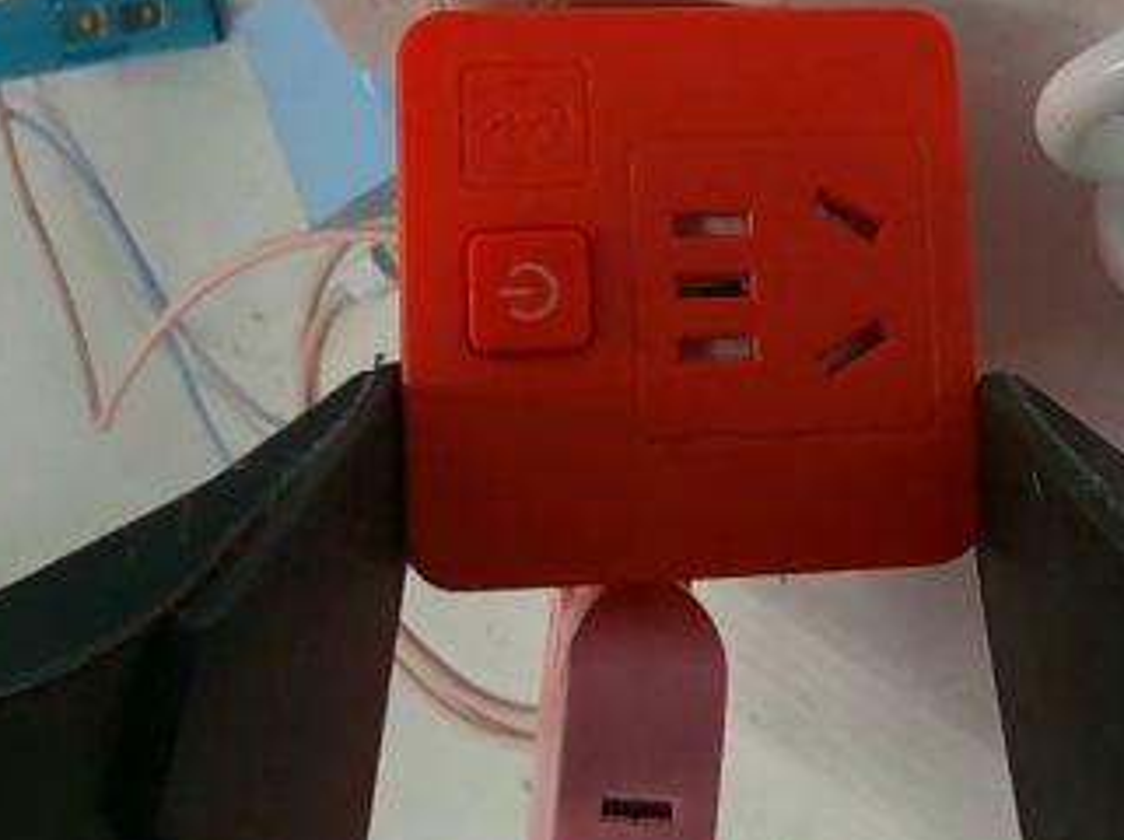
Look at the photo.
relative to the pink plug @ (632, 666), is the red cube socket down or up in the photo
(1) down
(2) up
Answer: 2
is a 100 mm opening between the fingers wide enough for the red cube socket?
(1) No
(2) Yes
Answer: 2
